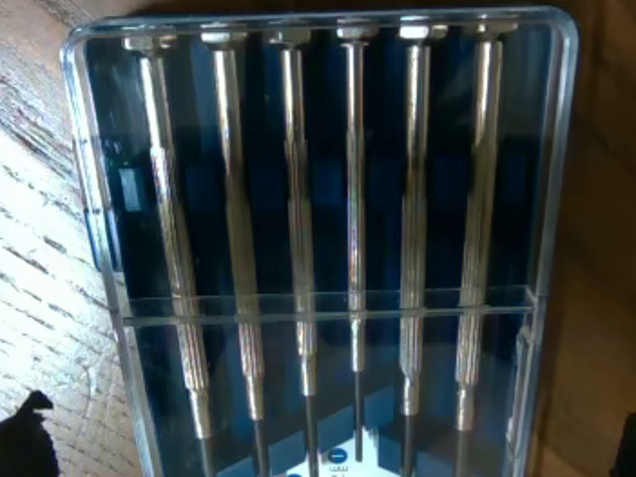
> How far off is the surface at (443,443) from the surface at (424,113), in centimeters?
7.0
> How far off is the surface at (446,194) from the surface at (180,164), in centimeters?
4.6
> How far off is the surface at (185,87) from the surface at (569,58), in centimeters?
6.3
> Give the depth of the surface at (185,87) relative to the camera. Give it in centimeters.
9.6
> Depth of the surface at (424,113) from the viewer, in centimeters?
9.8
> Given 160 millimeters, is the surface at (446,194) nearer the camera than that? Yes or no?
yes
